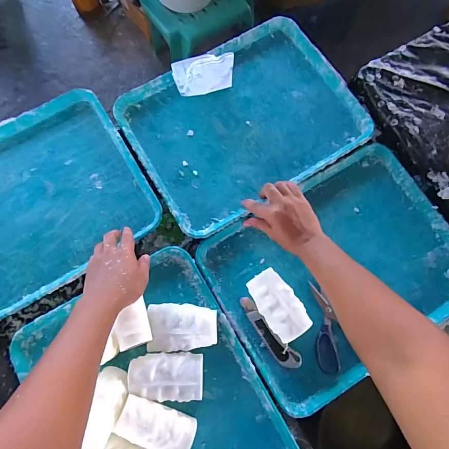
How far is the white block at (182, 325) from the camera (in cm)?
55.3
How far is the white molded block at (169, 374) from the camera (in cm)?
53.8
